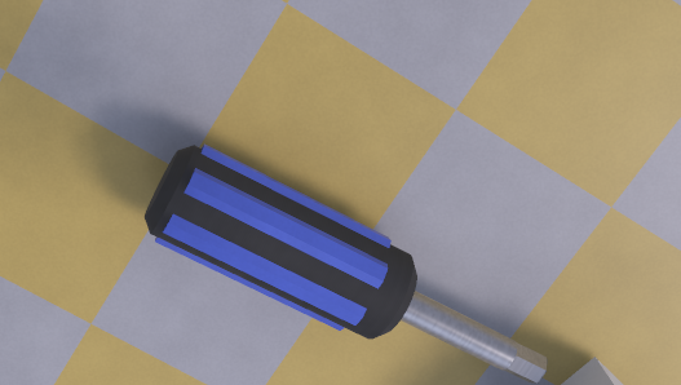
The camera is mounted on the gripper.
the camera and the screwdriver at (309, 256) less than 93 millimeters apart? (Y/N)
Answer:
N
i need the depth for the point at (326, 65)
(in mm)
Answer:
About 241 millimeters
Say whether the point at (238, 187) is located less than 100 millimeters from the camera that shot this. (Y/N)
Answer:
N
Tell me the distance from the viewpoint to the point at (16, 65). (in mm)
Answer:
About 235 millimeters
